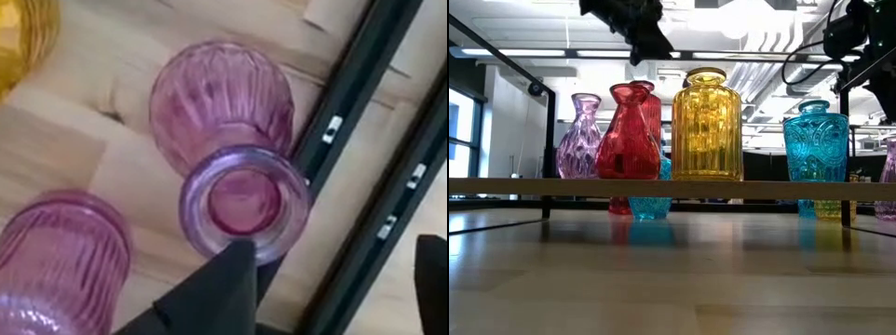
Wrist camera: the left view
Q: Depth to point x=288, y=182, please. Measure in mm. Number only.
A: 137
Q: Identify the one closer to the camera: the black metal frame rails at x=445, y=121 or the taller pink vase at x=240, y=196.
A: taller pink vase
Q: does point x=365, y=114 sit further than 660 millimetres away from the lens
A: No
